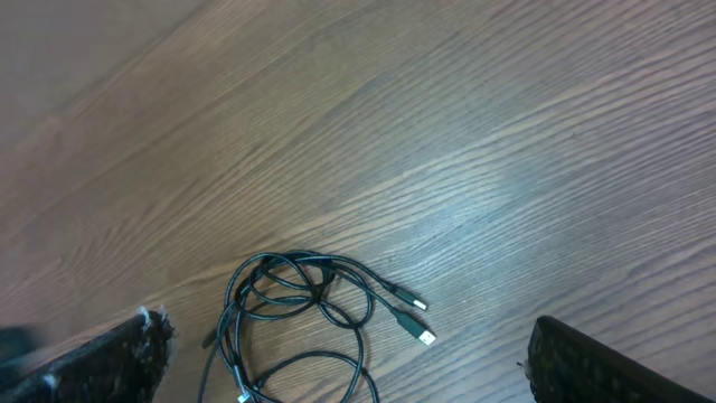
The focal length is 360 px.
[INFO] the small plug connector at (x=408, y=322) left-right relation to gripper: right
[INFO] approach-axis distance from the fingertips to the small plug connector at (x=408, y=322): 8 inches
